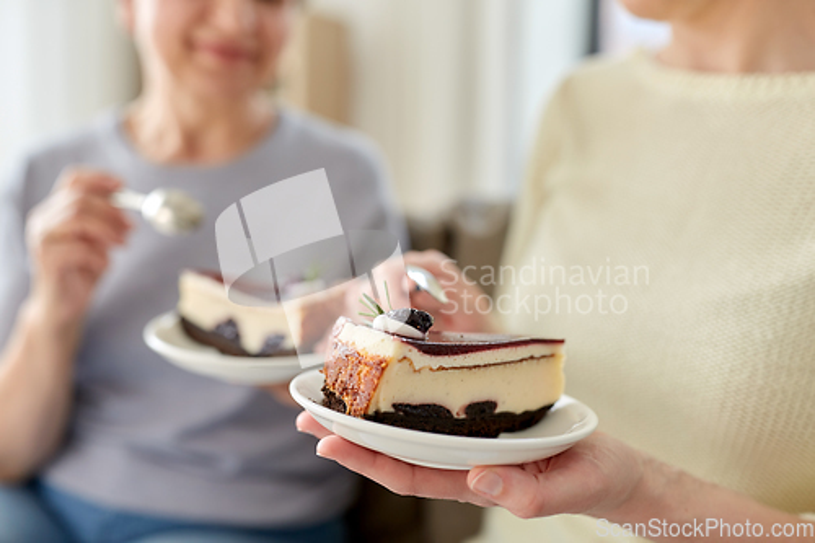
Input: how far the slice of cake located at (440,377) from the small dessert plate located at (452,445)
Output: 6.7 cm
Input: Between the spot at pixel (755,211) and the spot at pixel (711,406), how far is it?
Output: 12.3 cm
Input: which one closer to camera, the slice of cake located at (440,377) or the small dessert plate located at (452,445)?
Output: the small dessert plate
Input: At what distance from the camera does the spot at pixel (755,211) appear?
Output: 58.4 cm
